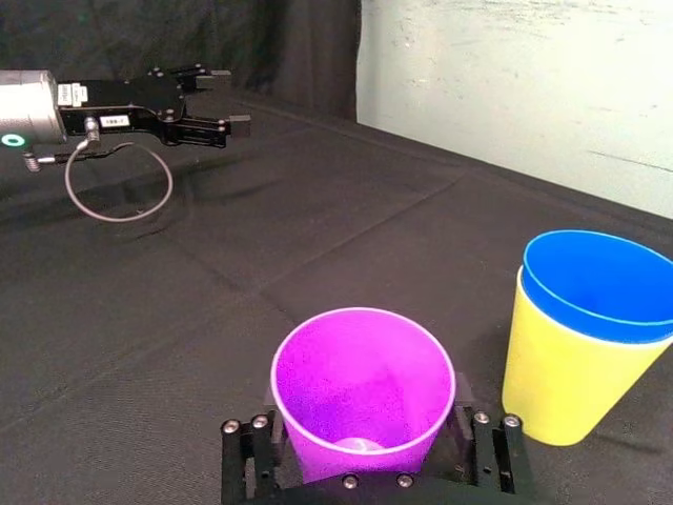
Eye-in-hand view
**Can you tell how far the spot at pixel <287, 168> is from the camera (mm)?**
Roughly 501 mm

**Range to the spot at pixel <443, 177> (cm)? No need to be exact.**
Roughly 47 cm

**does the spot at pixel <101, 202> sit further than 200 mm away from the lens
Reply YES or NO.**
YES

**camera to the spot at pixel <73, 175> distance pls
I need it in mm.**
Roughly 495 mm

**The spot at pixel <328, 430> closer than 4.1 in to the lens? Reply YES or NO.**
NO

